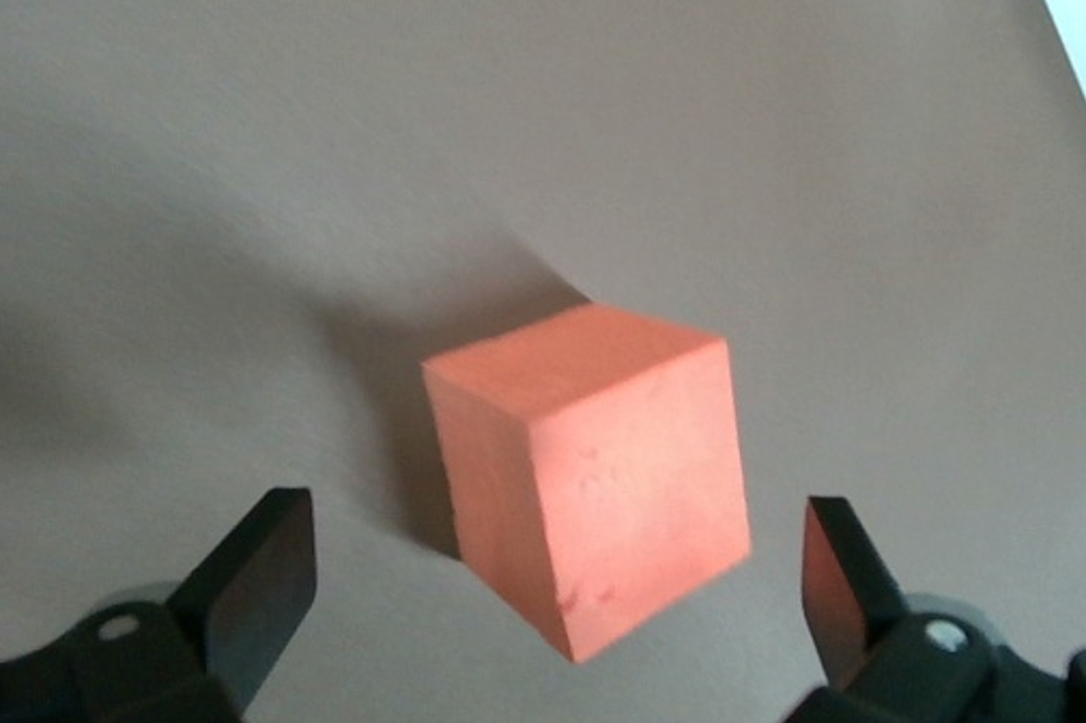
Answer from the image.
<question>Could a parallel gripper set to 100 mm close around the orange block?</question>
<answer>yes</answer>
